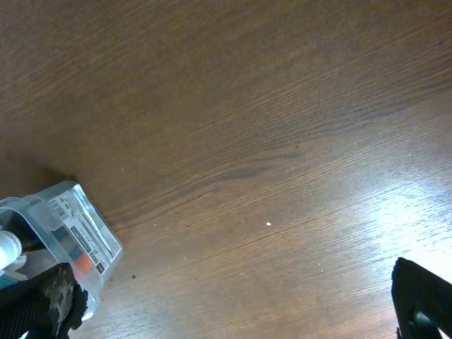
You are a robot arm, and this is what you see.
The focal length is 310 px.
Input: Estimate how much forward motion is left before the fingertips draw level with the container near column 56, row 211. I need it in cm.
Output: About 17.2 centimeters.
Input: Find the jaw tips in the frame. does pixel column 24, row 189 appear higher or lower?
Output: Higher.
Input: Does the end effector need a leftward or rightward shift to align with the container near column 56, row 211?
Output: Left.
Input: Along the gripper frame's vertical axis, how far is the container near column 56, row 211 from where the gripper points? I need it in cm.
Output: Down 8.5 centimeters.
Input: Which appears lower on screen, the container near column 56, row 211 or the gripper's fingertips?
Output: The gripper's fingertips.
